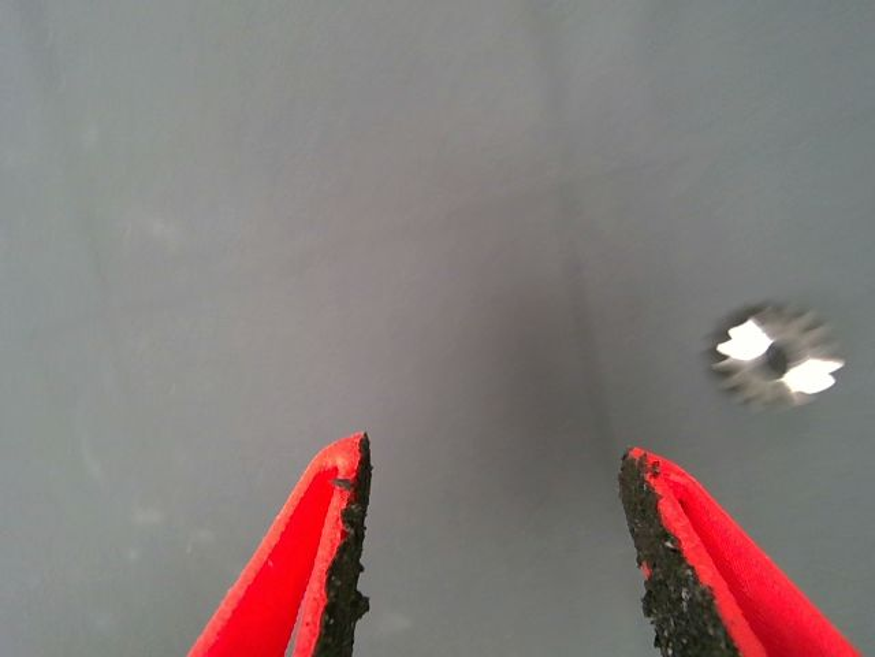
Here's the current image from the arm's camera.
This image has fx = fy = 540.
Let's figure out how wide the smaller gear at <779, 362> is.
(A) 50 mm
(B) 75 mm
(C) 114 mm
A
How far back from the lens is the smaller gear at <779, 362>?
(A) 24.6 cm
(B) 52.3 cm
A
